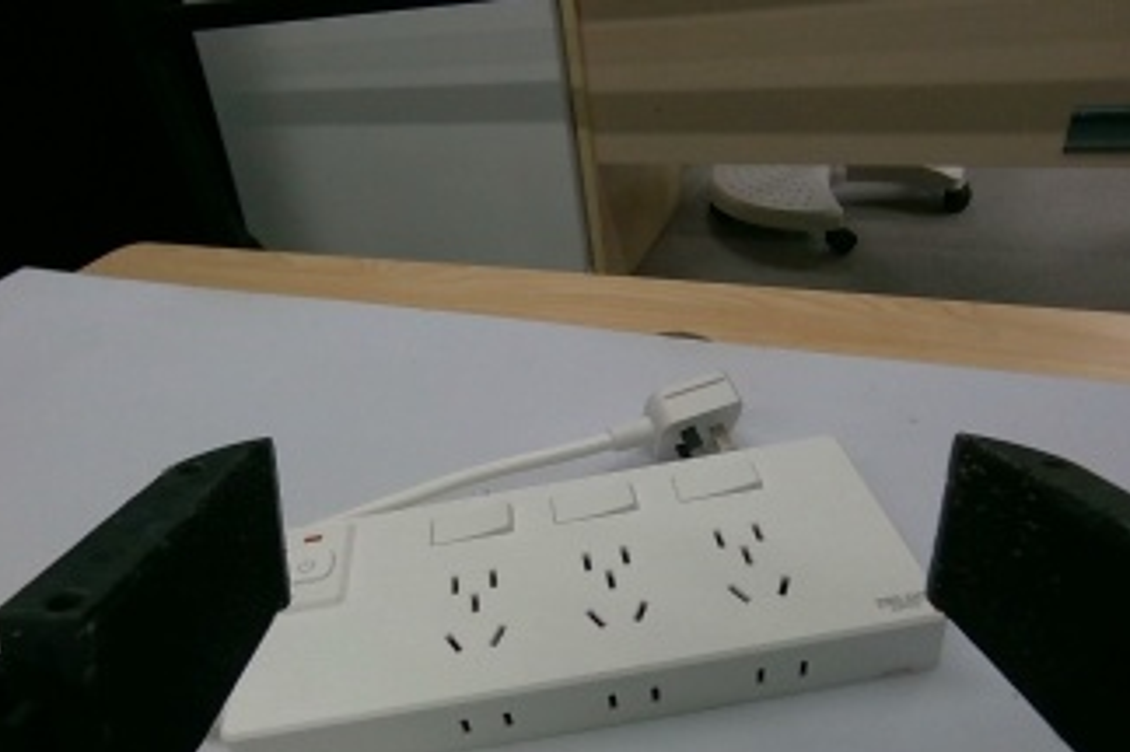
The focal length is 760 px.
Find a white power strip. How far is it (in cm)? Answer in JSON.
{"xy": [694, 585], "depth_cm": 23.5}
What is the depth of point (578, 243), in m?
1.56
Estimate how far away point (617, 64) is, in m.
1.34
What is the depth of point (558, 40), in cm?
134.0
